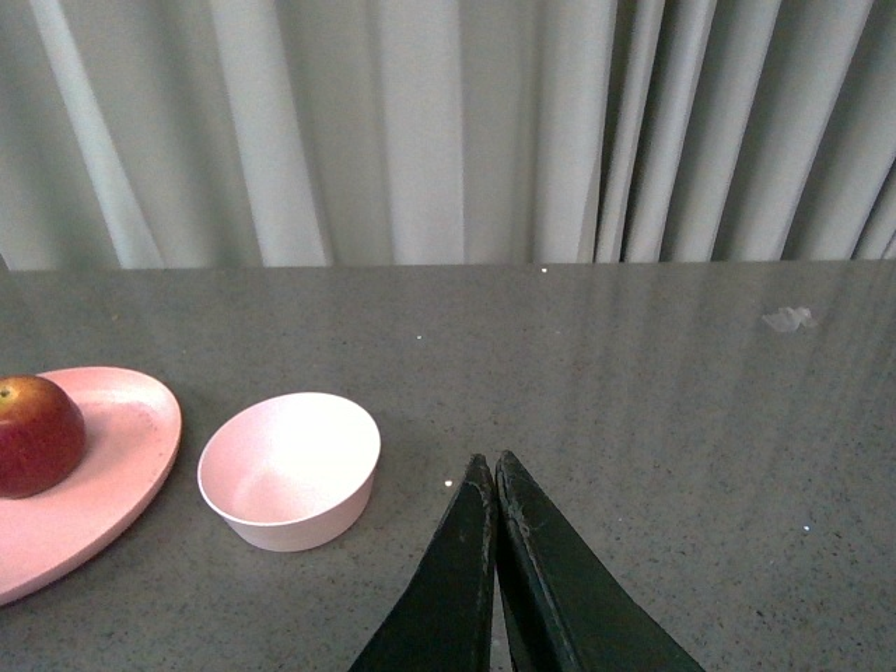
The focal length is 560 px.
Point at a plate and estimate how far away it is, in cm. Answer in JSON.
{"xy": [58, 528], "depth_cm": 37.0}
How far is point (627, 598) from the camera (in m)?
0.066
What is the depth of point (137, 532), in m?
0.373
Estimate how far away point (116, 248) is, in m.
0.739
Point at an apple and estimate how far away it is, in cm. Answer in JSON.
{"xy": [42, 423], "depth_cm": 38.9}
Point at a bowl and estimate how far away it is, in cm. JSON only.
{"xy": [284, 472], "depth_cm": 41.3}
